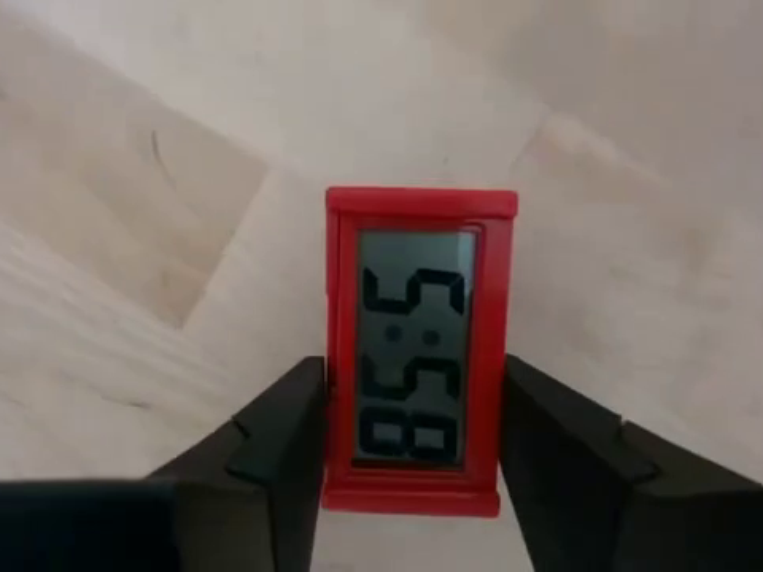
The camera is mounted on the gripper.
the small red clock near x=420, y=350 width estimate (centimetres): 3
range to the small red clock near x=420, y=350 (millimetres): 97
